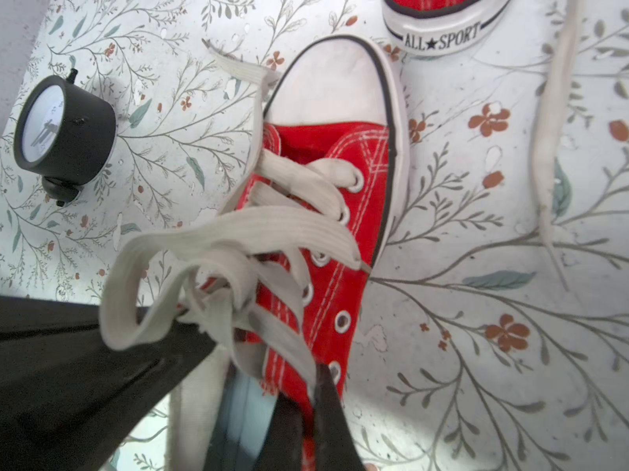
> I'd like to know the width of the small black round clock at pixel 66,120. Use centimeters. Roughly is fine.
9 centimeters
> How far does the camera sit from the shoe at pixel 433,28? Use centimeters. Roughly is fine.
13 centimeters
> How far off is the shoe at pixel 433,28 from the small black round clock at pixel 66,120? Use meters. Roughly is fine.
0.28 meters
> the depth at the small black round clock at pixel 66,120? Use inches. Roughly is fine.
9 inches
